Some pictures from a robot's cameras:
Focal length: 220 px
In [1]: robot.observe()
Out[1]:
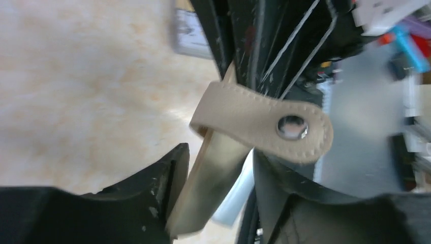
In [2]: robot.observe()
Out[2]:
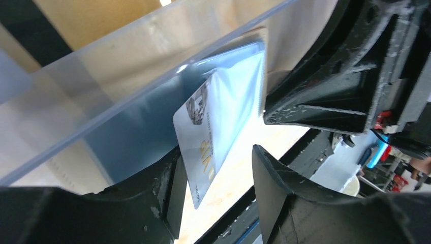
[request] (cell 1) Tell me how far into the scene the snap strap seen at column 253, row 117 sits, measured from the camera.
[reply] Roughly 3.0 in
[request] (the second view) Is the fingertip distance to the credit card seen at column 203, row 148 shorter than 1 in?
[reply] Yes
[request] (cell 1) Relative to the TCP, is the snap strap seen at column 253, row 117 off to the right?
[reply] Yes
